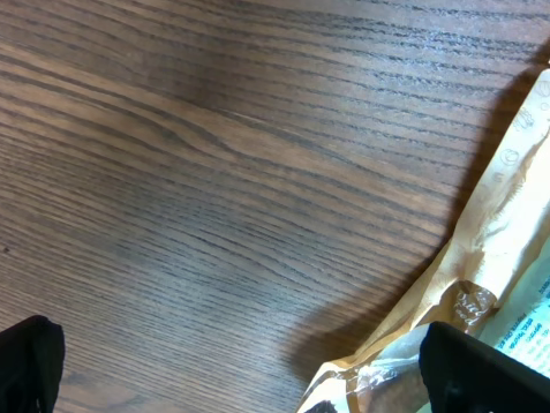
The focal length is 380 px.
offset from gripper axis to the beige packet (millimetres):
107 to the right; 29 up
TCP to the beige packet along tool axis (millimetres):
50
